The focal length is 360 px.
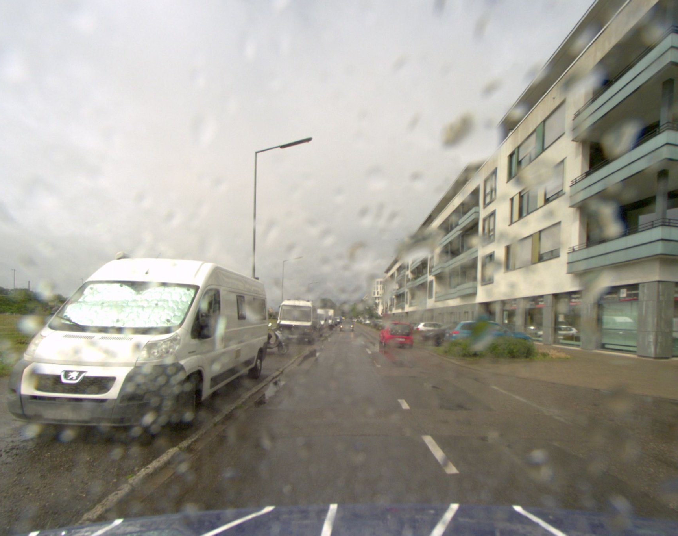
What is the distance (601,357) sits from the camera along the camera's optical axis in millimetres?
15555

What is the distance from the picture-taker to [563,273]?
20.9 metres

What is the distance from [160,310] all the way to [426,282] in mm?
59700

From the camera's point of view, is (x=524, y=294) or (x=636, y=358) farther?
(x=524, y=294)

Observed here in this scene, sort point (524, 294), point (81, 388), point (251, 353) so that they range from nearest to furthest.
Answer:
point (81, 388), point (251, 353), point (524, 294)

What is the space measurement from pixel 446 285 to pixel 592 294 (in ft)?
108

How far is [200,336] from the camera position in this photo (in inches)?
191

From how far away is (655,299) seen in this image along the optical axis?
47.4 feet

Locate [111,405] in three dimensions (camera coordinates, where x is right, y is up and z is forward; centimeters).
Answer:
(-245, -148, 364)

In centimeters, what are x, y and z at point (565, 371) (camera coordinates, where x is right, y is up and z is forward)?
(765, -351, 1181)

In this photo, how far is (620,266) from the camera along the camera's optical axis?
16400 mm

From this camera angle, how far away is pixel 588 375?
10.9 meters

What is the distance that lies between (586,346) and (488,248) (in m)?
15.6

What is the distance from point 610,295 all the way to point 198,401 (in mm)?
19597

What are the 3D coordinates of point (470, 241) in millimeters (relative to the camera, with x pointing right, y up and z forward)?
(14605, 2686, 41058)

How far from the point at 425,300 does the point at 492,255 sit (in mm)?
25176

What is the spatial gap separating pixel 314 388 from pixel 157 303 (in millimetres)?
4420

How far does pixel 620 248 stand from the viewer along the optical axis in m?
16.2

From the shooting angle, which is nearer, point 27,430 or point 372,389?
point 27,430

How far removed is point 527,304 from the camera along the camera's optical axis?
25103 mm

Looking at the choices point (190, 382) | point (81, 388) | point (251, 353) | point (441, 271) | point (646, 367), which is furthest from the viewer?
point (441, 271)

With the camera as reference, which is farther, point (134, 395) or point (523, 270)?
point (523, 270)

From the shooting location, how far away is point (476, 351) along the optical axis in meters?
14.4
